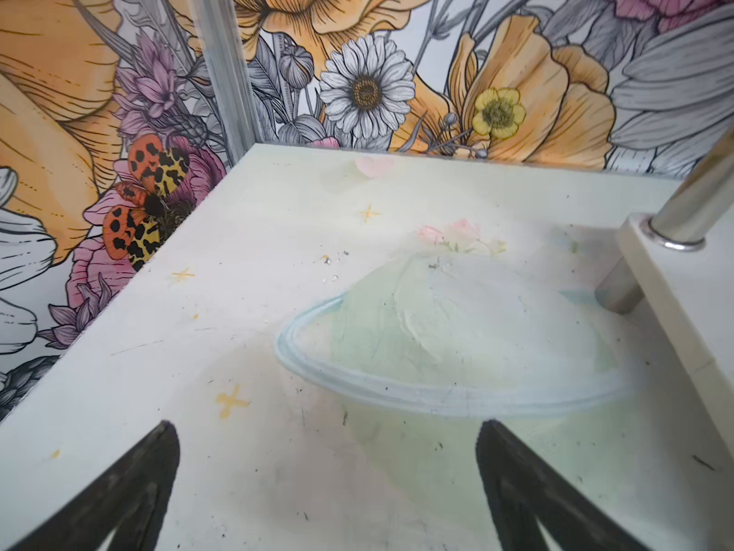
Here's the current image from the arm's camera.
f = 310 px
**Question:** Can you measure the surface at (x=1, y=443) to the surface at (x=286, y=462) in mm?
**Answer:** 194

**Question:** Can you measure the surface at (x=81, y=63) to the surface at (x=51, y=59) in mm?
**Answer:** 25

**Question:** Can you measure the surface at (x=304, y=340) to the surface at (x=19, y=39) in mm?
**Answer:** 300

